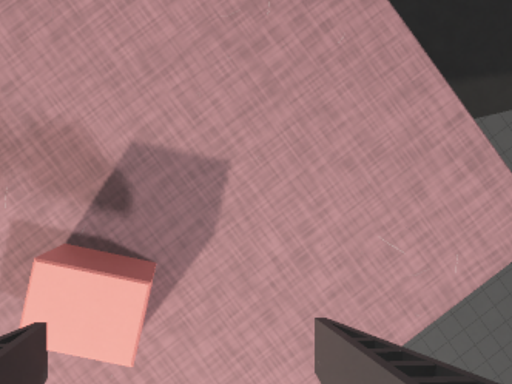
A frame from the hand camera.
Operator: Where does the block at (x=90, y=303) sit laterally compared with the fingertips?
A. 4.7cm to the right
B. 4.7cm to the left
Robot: B. 4.7cm to the left
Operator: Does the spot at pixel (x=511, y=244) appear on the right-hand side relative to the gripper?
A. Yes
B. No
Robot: A. Yes
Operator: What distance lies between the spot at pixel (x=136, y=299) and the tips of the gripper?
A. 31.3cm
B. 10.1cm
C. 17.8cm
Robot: B. 10.1cm
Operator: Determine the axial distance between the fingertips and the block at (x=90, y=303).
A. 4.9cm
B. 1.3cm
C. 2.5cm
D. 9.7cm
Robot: D. 9.7cm
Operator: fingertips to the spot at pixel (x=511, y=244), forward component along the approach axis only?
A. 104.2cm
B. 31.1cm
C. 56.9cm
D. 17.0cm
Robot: D. 17.0cm
